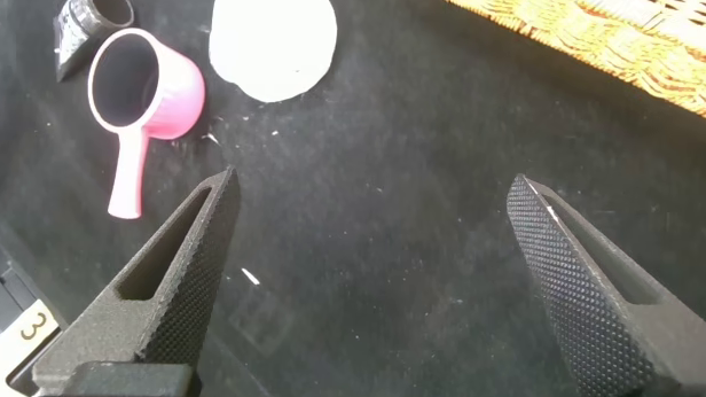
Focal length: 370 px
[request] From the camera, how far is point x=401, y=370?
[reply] 267 mm
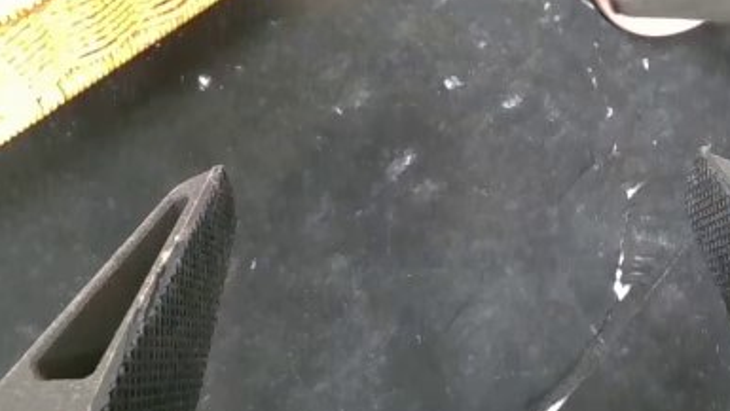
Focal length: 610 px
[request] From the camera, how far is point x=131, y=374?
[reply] 77 mm
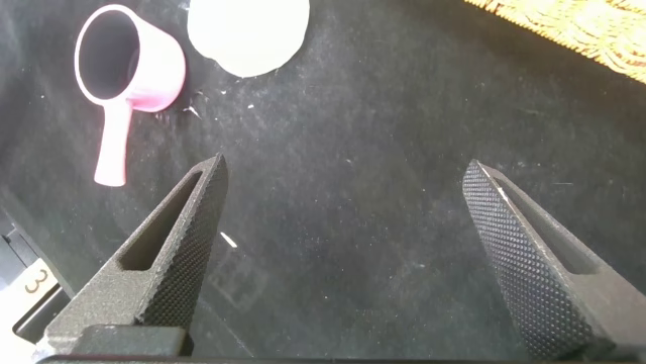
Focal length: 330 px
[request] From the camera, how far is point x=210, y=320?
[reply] 310 mm
